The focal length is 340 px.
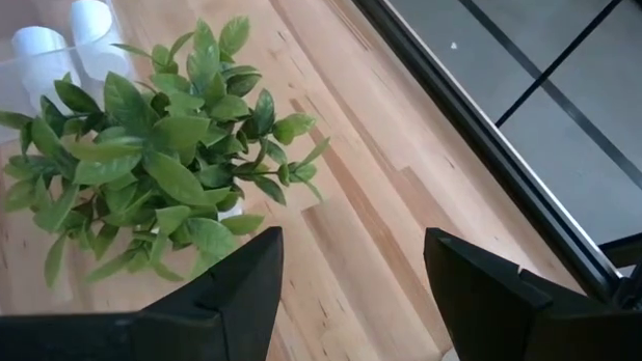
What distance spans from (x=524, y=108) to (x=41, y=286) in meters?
1.847

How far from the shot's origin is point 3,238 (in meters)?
0.259

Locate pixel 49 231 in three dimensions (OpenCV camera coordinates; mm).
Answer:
(-112, 21, 138)

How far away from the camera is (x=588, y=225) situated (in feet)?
4.399

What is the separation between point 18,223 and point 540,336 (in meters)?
0.345

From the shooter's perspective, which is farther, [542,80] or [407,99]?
[542,80]

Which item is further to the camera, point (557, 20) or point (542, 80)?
point (557, 20)

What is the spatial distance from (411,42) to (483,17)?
1.898 metres

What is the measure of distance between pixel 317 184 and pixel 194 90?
0.163 metres

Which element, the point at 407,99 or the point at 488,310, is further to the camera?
the point at 407,99

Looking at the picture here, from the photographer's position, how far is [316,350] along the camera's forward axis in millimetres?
245

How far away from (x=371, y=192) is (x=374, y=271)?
71 millimetres

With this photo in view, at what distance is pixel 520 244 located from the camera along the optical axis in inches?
11.70

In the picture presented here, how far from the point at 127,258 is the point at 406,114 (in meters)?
0.281

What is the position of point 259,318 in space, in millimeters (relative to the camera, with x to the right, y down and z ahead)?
(-14, 32, 79)

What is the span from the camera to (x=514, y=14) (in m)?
1.939

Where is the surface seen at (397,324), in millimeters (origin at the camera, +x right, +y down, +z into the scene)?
(59, 111, 258)

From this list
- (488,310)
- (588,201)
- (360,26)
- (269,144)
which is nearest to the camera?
(488,310)

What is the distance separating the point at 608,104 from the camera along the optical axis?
1.657 meters

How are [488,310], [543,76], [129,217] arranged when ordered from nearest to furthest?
1. [488,310]
2. [129,217]
3. [543,76]

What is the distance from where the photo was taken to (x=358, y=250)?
281mm

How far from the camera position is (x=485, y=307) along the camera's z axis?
7.2 centimetres

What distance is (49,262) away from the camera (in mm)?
168
